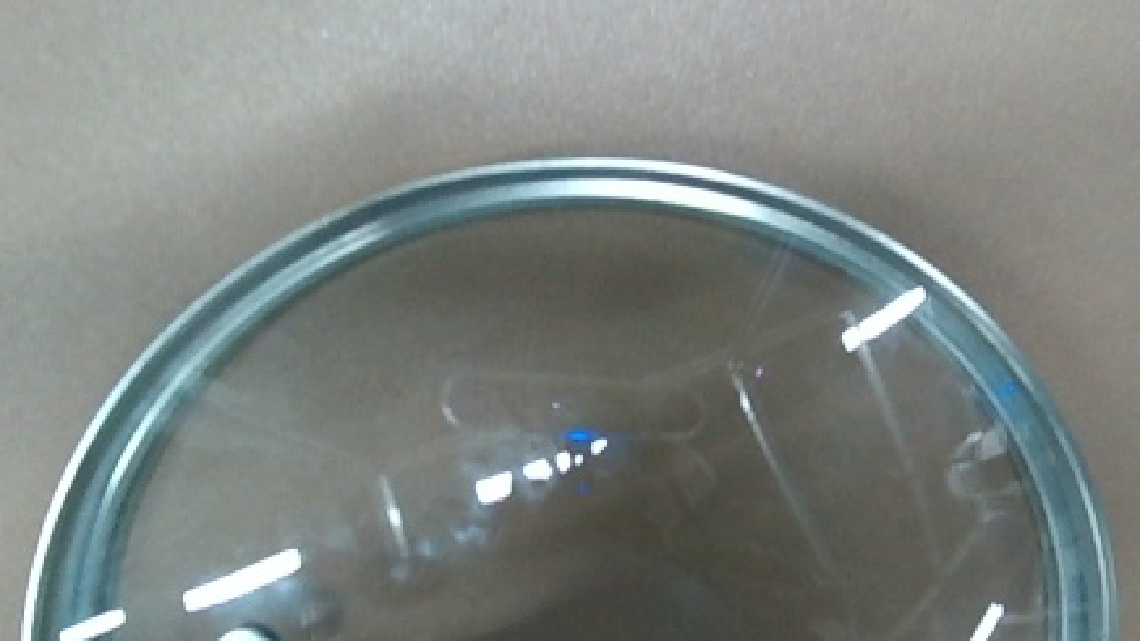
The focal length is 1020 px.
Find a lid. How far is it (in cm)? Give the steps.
Location: (529, 435)
Edge pixels: (32, 588), (1112, 593)
Span in pixels = √((1112 - 32)² + (593 - 588)²) = 1080 px
Real span ≈ 17.6 cm
Depth = focal length × real span / span in pixels = 1020 × 17.6 / 1080 = 16.6 cm
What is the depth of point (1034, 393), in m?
0.164
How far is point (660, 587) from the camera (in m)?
0.169
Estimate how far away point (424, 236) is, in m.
0.150
